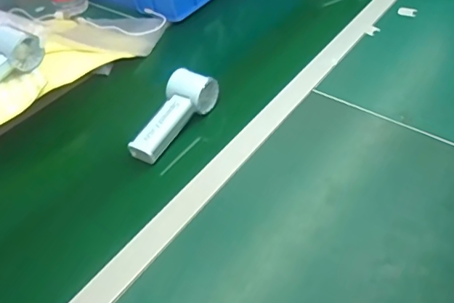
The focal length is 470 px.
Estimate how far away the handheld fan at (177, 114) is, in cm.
65.6
